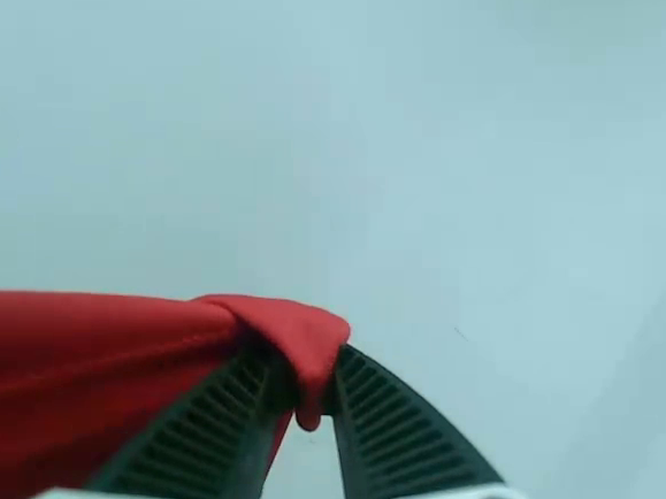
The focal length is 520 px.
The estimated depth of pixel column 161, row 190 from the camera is 49.2 cm.
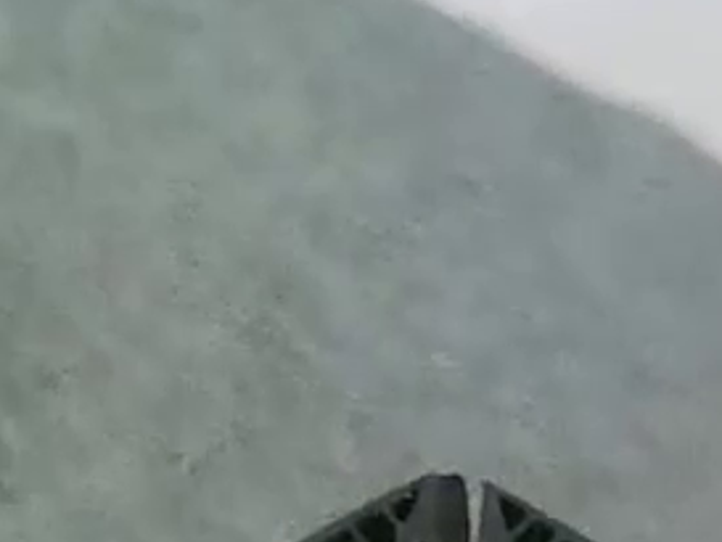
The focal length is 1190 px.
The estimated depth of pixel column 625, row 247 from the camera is 42.6 cm.
